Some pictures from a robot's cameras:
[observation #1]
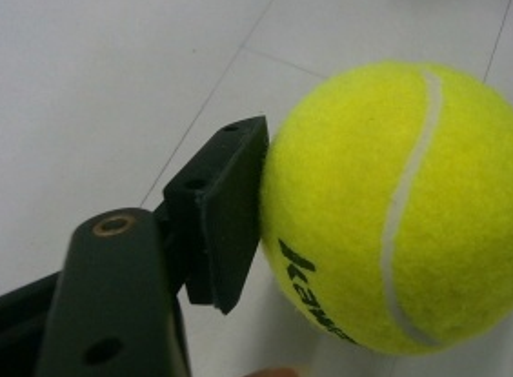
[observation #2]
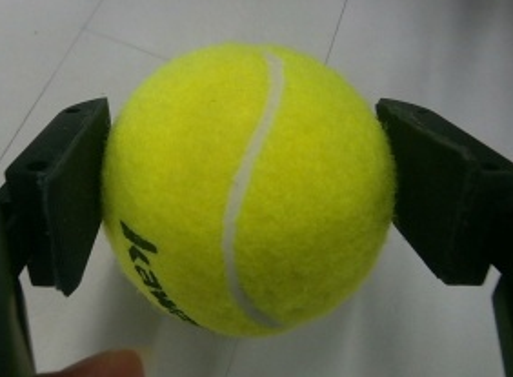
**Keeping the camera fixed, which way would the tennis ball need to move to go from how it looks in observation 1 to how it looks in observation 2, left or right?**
left

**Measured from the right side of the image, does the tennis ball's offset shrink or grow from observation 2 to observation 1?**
shrink

